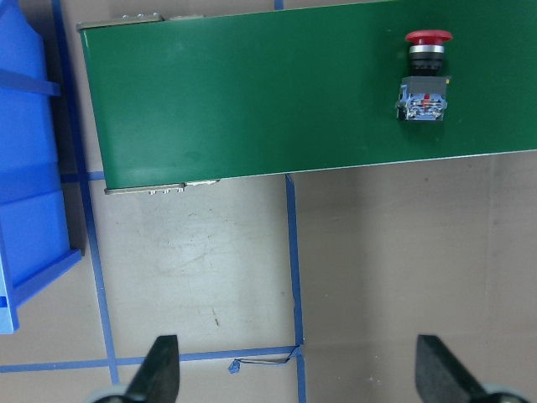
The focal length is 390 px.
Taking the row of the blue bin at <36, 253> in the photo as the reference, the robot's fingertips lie below it.
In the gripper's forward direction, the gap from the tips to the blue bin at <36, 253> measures 230 millimeters.
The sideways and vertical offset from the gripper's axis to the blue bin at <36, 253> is 251 millimeters left and 20 millimeters down.
